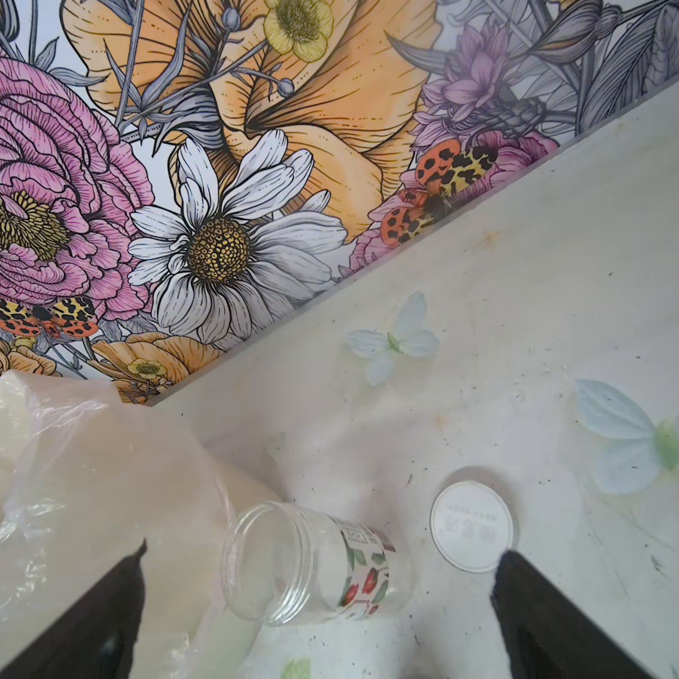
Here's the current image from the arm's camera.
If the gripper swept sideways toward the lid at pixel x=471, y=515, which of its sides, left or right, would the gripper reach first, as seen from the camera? left
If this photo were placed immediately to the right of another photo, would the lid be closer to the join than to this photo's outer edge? no
